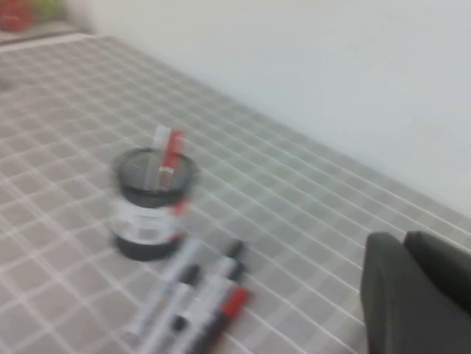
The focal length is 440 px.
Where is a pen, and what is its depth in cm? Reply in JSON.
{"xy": [159, 295], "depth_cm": 45.4}
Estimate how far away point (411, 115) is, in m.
0.686
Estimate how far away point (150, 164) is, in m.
0.499
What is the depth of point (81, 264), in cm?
47.6
